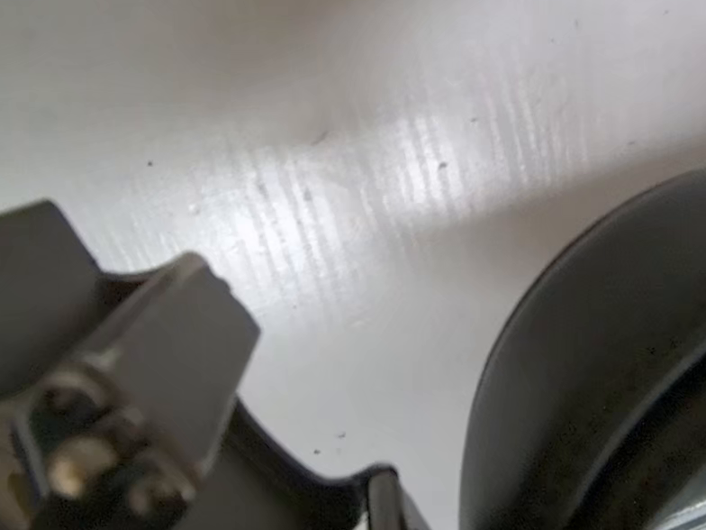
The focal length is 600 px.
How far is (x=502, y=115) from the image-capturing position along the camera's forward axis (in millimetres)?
146

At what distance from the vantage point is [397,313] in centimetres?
17.2

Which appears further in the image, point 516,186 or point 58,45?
point 516,186

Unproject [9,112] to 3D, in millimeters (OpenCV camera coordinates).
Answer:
(-67, -29, 135)

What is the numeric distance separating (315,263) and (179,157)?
4.0cm

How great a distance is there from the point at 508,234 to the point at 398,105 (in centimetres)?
4.7

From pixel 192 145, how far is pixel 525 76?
3.10 inches

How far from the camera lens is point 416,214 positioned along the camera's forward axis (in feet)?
0.514

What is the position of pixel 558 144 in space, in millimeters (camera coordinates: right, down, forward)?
(55, -30, 152)

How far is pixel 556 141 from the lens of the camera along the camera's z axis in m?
0.151

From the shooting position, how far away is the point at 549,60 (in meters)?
0.140

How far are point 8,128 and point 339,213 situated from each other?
6.9cm

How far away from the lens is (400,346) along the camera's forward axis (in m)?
0.178

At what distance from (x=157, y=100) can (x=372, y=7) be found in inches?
1.93

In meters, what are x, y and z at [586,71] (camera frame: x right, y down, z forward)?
(0.059, -0.045, 0.143)

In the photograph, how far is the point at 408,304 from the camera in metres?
0.171

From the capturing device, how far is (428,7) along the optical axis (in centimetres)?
13.2

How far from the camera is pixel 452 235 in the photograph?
0.161 m

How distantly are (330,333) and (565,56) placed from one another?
9.2 cm
